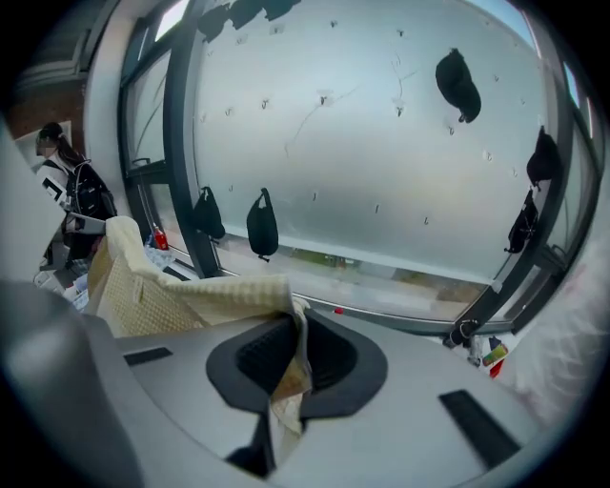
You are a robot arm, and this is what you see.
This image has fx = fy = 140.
Is the surface at (236,270) or the surface at (257,242) the nearer one?
the surface at (257,242)

what is distance between the surface at (236,270) and the surface at (257,242)
In mm, please.
406 mm

What depth does the camera see the surface at (188,186) at in mm?
545 mm

Distance of the surface at (366,286) from the lens in mm?
649 mm

What's the range from the camera to the surface at (327,274) in mm?
647 mm

How far back from the lens is the surface at (213,167) in mm?
518 mm

